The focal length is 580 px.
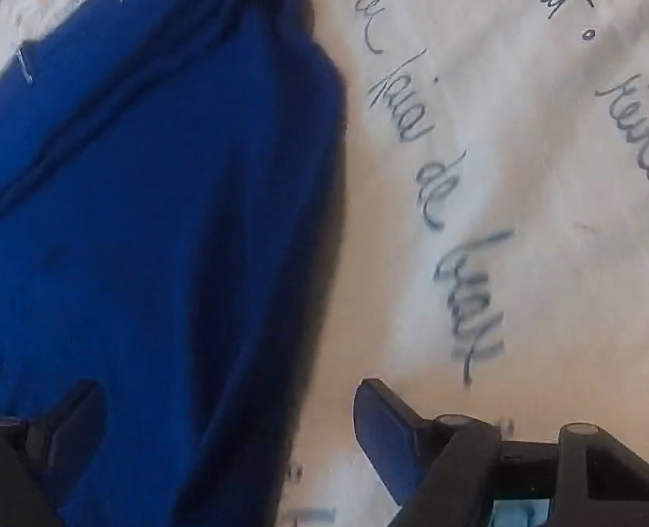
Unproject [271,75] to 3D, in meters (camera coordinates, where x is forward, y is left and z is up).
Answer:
(0.225, 0.020, 0.075)

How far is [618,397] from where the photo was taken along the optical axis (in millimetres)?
118

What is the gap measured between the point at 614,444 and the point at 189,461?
0.425ft

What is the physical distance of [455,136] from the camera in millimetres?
172

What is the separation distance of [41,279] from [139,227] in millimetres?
78

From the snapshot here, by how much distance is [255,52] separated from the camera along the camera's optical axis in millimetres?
240

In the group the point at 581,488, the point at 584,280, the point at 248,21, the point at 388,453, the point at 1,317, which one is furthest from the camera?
the point at 1,317

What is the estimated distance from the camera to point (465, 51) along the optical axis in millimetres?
182

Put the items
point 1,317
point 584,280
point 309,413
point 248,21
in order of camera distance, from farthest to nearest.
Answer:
1. point 1,317
2. point 248,21
3. point 309,413
4. point 584,280

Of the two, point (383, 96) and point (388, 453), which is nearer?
point (388, 453)

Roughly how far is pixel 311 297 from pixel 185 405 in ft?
0.179

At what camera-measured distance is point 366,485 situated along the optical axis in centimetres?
14.4

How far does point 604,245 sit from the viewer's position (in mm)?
133

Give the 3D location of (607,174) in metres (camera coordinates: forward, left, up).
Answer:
(0.139, -0.074, 0.022)

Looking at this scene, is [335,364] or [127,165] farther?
[127,165]

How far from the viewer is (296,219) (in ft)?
0.613

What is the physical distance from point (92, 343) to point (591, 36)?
22.0 centimetres

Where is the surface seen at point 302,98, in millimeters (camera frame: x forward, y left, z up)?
(214, 7, 62)

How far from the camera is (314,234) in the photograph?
0.613 feet

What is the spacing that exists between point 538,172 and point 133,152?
19.7cm

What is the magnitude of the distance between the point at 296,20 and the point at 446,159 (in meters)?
0.110

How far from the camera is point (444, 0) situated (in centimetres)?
19.7

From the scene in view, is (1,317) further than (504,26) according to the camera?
Yes
